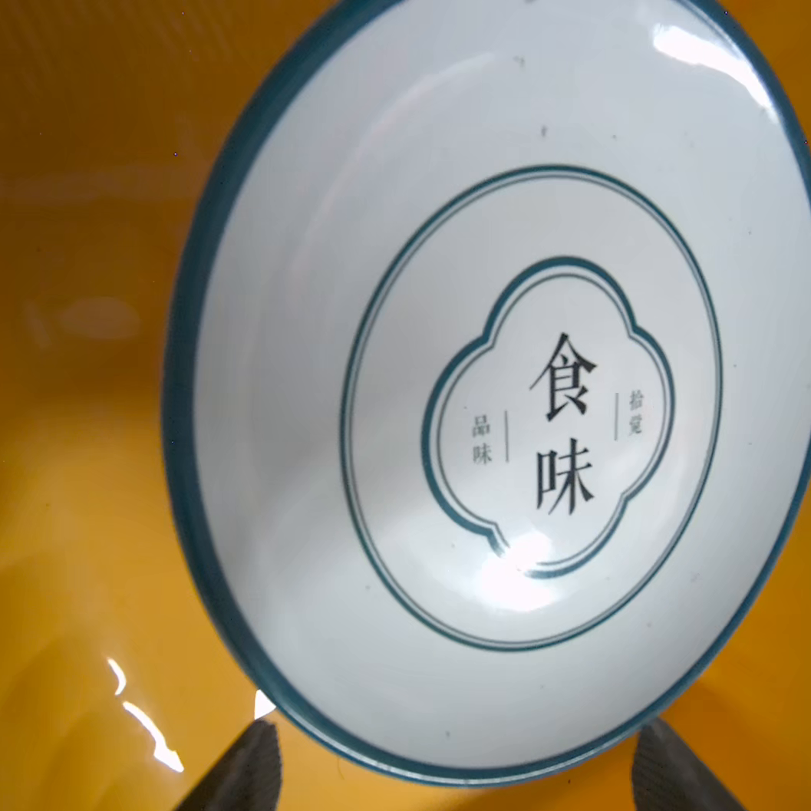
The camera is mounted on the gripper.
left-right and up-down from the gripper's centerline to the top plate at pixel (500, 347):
right 1.1 centimetres; up 5.2 centimetres
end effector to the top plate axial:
6.0 centimetres
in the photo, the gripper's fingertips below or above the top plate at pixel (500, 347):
below
